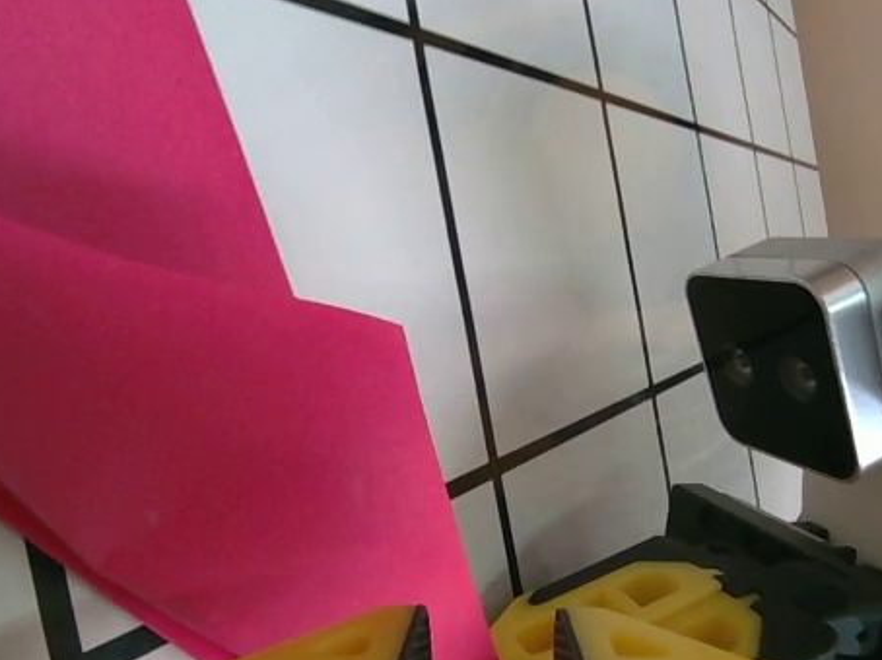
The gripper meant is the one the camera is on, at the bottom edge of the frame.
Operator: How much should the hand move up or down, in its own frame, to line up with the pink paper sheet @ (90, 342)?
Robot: up: 0.031 metres
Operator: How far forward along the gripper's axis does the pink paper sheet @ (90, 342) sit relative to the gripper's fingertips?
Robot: about 0.020 metres
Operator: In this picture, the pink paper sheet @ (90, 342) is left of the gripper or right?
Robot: left
